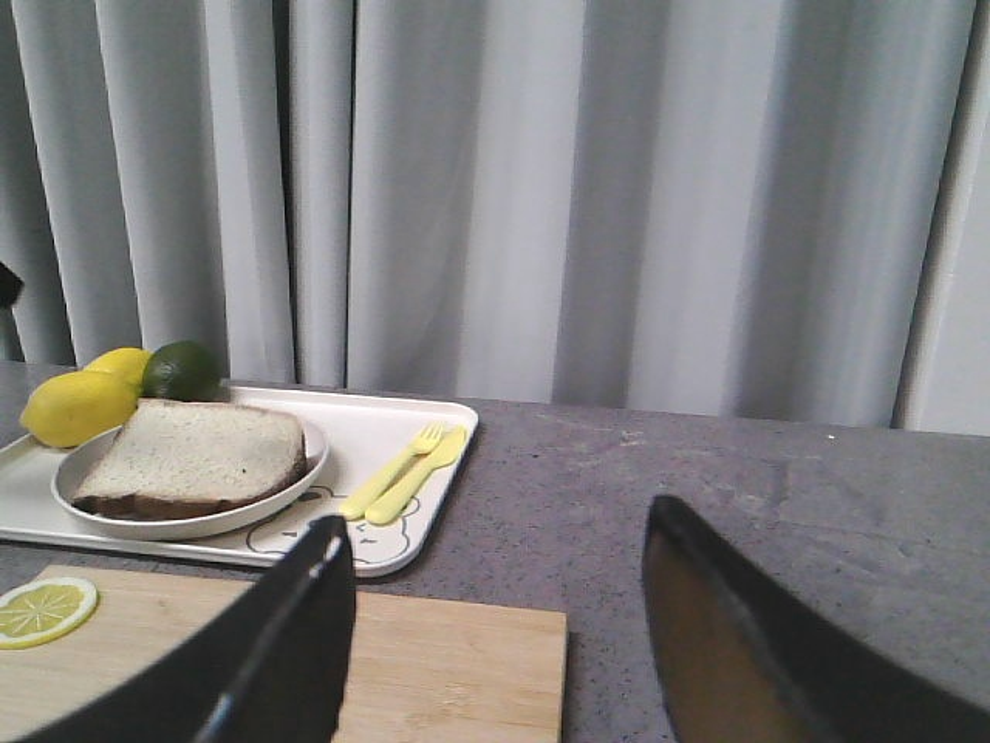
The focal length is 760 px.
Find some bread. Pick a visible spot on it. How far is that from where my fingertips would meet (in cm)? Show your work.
Where the fingertips would meet: at (509, 562), depth ≈ 11.7 cm
Bread: at (187, 460), depth ≈ 55.3 cm
Forward = object depth - fingertip depth = 55.3 - 11.7 = 43.6 cm
Right of the fingertips ≈ -22.1 cm
Down from the fingertips ≈ 4.5 cm
Total distance = √(forward² + right² + down²) = √(43.6² + (-22.1)² + 4.5²) = 49.1 cm
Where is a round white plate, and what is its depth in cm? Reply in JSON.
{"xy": [78, 465], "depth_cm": 58.2}
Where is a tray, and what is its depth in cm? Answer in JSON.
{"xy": [365, 429], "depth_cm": 70.4}
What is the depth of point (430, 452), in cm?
65.2
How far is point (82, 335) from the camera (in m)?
0.869
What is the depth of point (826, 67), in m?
0.670
